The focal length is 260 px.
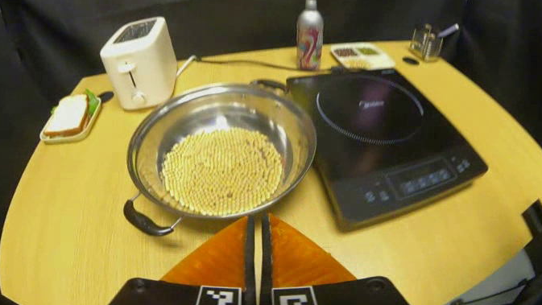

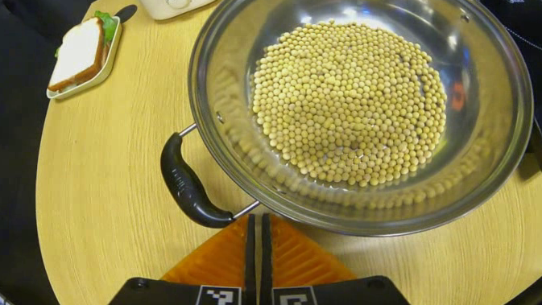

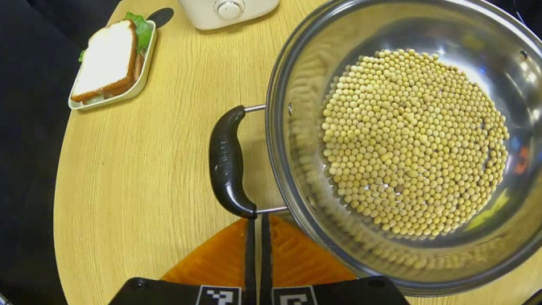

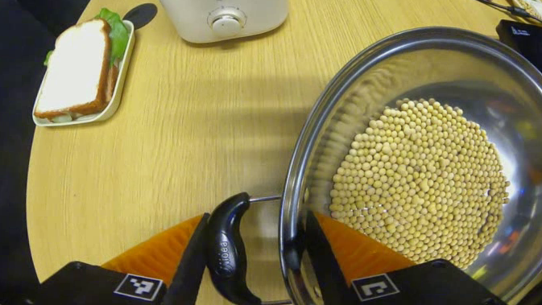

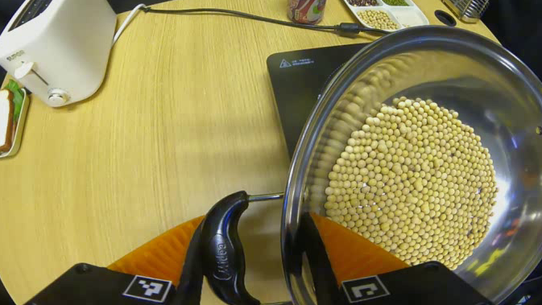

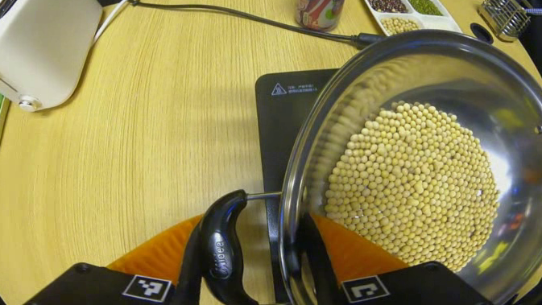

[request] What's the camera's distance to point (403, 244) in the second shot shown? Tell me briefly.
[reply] About 178mm from the camera.
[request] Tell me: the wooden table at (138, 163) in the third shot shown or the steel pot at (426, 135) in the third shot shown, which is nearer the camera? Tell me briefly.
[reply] The steel pot, I think.
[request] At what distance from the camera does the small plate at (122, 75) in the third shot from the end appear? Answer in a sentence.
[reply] That's 227mm.
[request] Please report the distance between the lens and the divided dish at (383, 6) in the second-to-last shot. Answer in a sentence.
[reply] I'd say 341mm.
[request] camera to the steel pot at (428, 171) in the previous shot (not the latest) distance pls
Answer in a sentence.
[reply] It's about 198mm away.
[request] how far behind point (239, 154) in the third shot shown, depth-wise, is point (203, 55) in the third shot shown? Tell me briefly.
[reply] 128mm more distance.
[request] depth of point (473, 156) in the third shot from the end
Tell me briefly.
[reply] Close to 180mm.
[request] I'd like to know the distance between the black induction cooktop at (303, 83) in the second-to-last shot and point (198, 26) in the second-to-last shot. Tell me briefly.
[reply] Straight line: 232mm.
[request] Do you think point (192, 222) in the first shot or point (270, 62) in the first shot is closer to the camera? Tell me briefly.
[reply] Point (192, 222) in the first shot, I think.
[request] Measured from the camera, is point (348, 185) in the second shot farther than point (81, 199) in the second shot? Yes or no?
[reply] No.
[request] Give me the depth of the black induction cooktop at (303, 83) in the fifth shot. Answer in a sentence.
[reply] It's about 263mm away.
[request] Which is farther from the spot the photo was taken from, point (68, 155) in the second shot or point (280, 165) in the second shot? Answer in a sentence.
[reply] Point (68, 155) in the second shot lies farther out.
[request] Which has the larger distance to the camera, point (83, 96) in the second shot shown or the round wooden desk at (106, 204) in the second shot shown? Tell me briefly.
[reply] Point (83, 96) in the second shot shown.
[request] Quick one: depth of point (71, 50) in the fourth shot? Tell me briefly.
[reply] Maybe 211mm.
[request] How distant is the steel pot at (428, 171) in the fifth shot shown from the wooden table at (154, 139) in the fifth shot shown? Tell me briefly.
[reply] 304mm or so.
